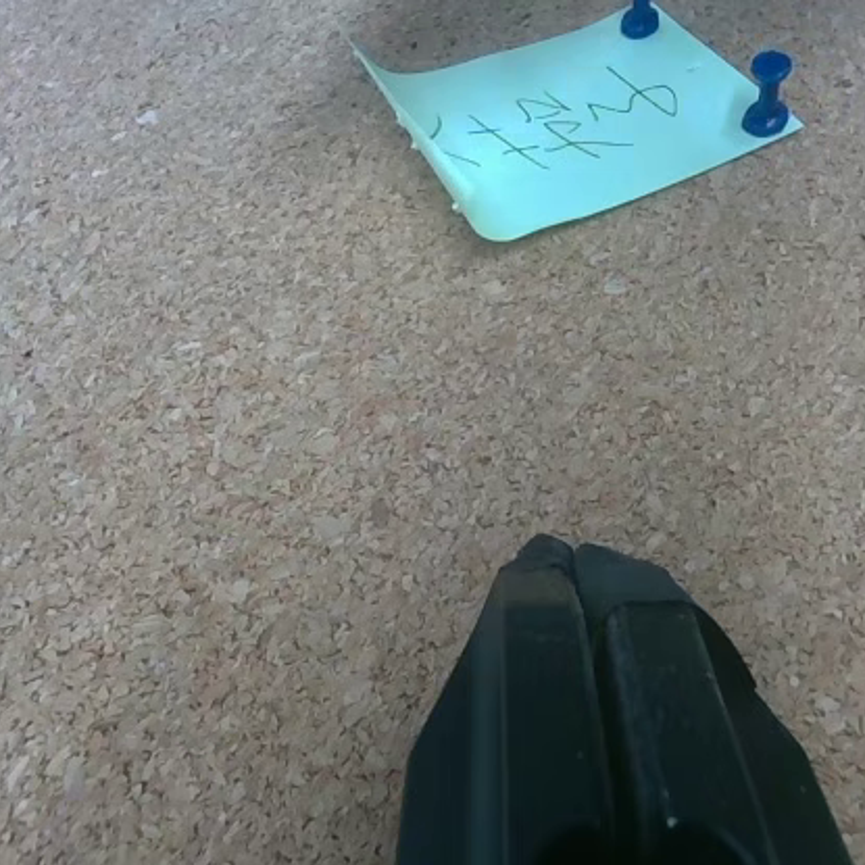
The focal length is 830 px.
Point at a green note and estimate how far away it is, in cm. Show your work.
Location: (563, 126)
Opposite edges: (414, 145), (776, 89)
Size in pixels = √((776 − 414)² + (145 − 89)²) = 366 px
Actual size ≈ 6.3 cm
Depth = focal length × actual size ÷ size in pixels = 830 × 6.3 ÷ 366 = 14.3 cm
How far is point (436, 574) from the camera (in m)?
0.11
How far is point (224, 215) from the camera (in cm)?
14.3
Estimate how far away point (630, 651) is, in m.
0.07
